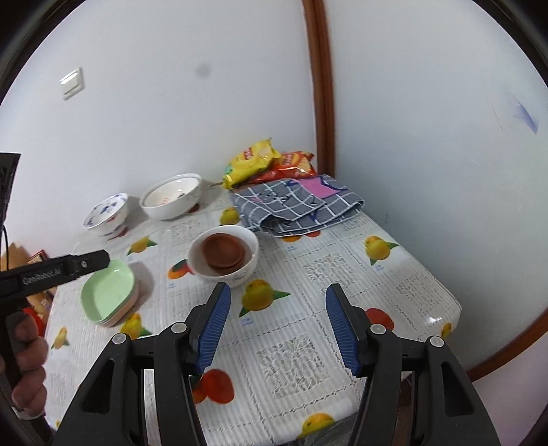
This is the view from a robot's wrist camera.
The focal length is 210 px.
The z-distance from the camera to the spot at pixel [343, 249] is 15.4 inches.
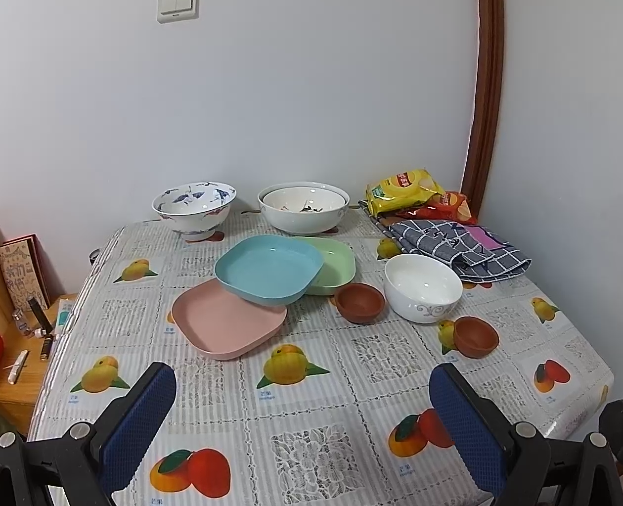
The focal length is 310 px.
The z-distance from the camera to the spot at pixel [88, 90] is 18.9 inches.
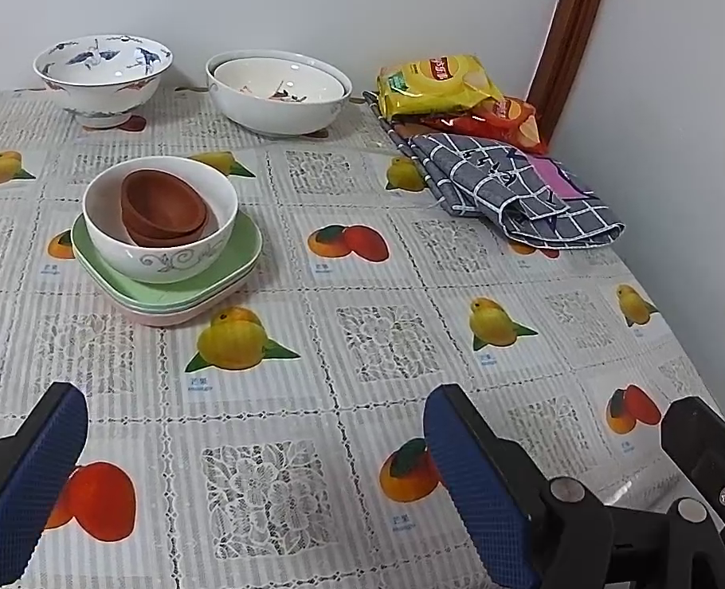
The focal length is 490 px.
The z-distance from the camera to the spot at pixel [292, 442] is 12.6 inches.
